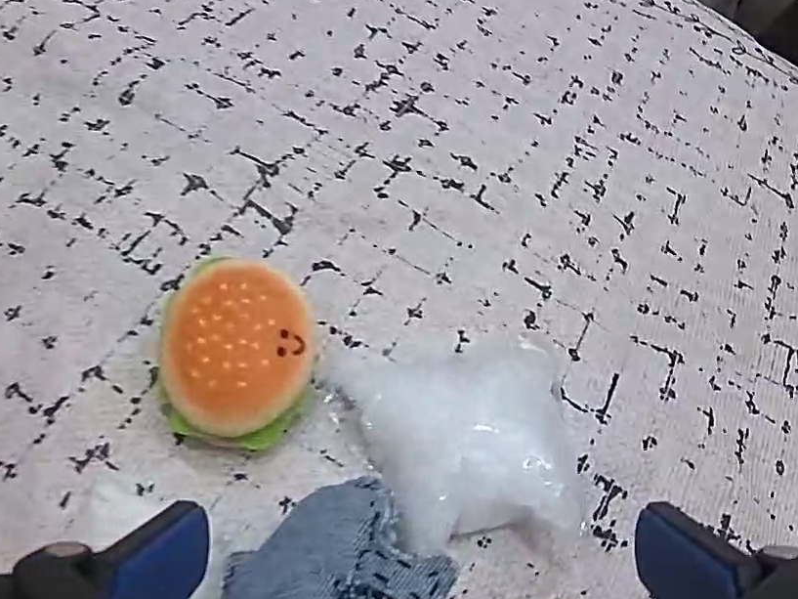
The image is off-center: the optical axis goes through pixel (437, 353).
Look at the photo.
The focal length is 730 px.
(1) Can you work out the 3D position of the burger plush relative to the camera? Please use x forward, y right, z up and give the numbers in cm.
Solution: [21.7, -5.6, 0.0]
